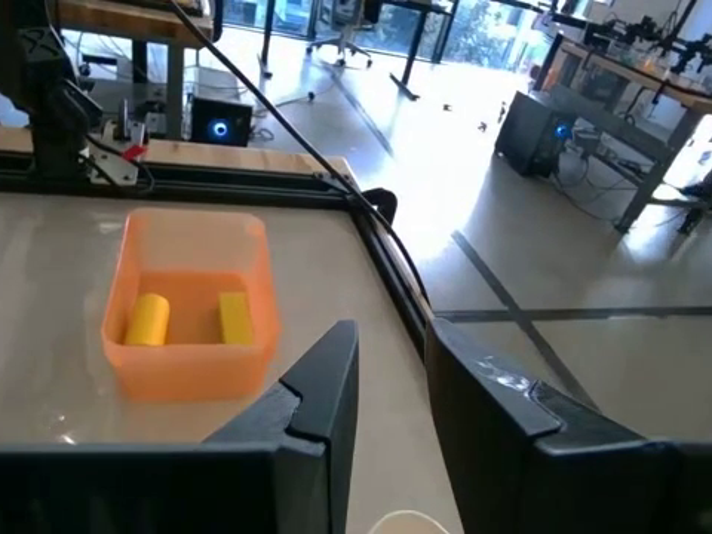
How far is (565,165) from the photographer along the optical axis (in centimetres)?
344.4

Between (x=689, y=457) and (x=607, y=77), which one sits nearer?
(x=689, y=457)

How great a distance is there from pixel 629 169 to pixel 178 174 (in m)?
3.225

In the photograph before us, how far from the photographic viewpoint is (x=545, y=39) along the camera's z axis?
3.973 meters

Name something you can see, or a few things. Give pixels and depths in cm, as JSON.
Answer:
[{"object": "orange bin", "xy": [189, 310], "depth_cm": 45.0}]

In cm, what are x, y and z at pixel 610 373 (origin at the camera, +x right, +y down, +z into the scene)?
(97.0, 40.3, 183.4)

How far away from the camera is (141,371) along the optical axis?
341mm

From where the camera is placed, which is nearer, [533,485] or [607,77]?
[533,485]

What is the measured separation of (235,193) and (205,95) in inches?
59.97

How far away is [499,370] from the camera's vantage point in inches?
3.19

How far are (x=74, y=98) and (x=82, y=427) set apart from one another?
0.350m

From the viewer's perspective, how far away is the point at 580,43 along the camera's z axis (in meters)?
3.366

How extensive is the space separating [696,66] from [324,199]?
3.650 metres

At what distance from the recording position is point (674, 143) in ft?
8.969

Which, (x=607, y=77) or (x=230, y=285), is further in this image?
(x=607, y=77)

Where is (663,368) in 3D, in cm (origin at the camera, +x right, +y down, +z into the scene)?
(123.3, 40.6, 192.1)

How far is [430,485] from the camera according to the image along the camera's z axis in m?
0.361

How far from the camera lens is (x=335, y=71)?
14.216ft
